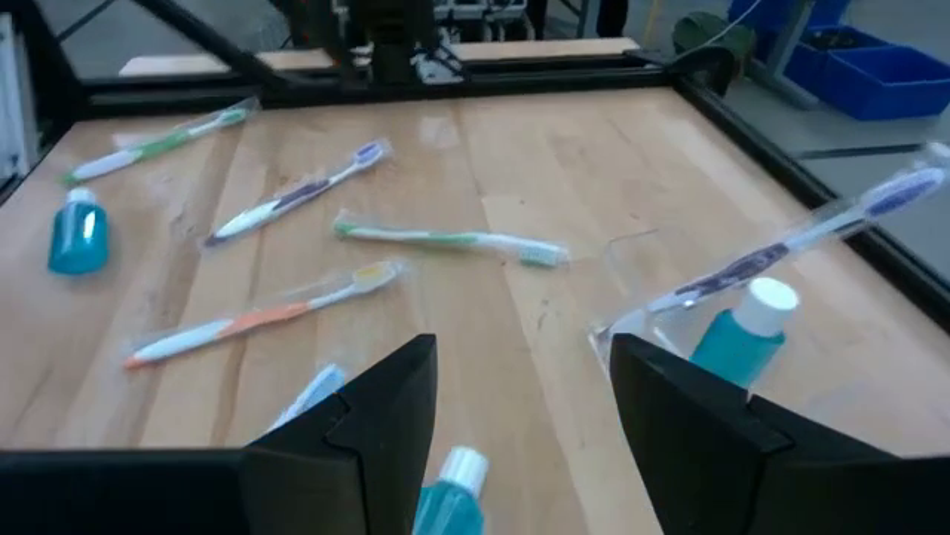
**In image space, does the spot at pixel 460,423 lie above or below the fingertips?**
below

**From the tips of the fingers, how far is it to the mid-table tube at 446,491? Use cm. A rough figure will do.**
~15 cm

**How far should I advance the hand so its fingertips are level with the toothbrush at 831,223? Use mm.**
~127 mm

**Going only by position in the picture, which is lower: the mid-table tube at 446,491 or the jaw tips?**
the mid-table tube at 446,491

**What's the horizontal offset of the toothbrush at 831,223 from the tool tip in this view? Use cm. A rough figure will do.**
right by 16 cm

